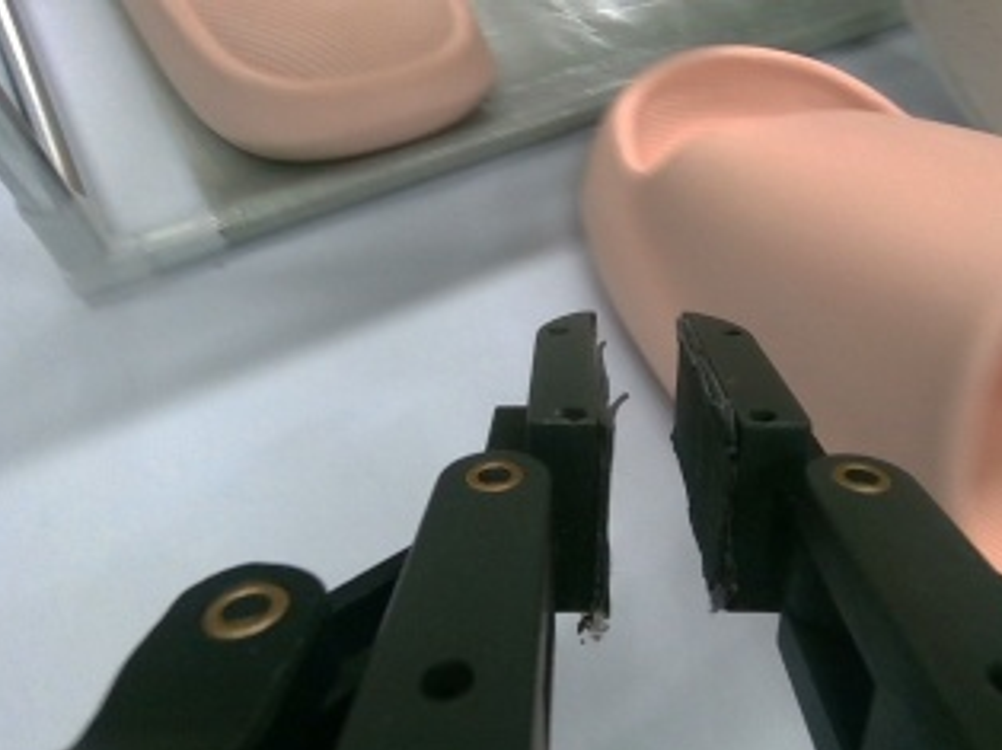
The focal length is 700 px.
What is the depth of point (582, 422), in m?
0.082
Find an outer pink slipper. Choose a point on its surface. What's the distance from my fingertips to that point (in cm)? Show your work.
Where the fingertips would meet: pixel (655, 395), depth ≈ 11.2 cm
Outer pink slipper: pixel (314, 78), depth ≈ 17.5 cm
Ahead = object depth - fingertip depth = 17.5 - 11.2 = 6.3 cm
Right of the fingertips ≈ -8.1 cm
Down from the fingertips ≈ -8.0 cm
Total distance = √(ahead² + right² + down²) = √(6.3² + (-8.1)² + (-8.0)²) = 13.0 cm
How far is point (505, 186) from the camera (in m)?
0.206
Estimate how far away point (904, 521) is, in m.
0.068
